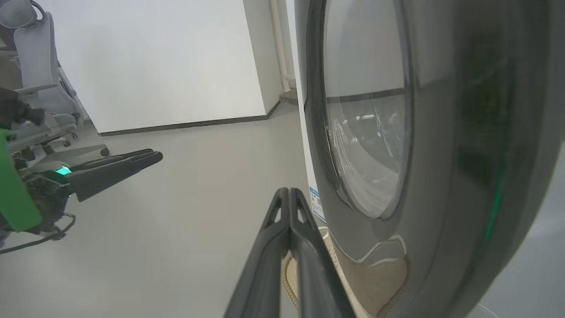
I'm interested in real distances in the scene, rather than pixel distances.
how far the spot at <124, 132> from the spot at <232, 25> About 135 centimeters.
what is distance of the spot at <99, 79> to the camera It's 165 centimeters away.
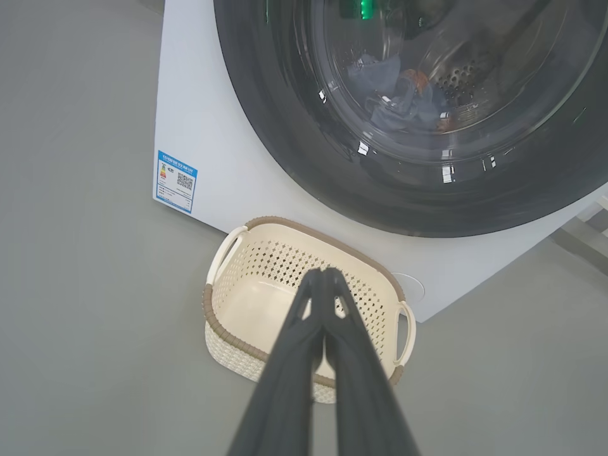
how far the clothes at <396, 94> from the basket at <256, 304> About 39 centimeters.
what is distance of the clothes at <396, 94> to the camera It's 41 centimeters away.
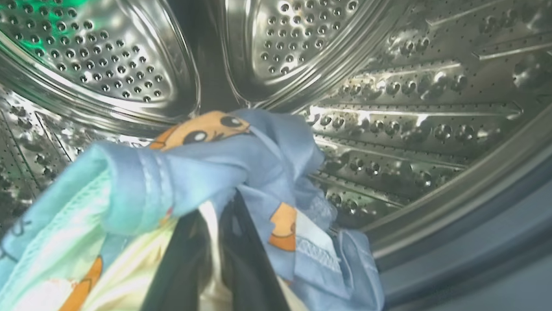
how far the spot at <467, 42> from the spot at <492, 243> About 20 centimeters.
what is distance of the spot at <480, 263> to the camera It's 14 centimeters away.
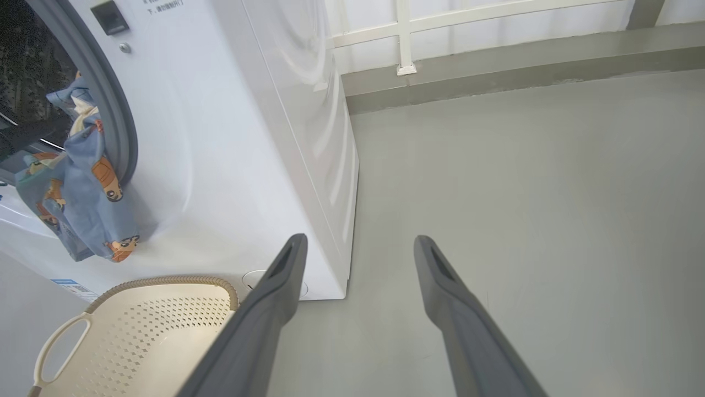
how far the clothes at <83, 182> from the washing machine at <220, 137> About 20 centimeters.
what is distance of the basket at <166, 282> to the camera It's 41 centimeters away.
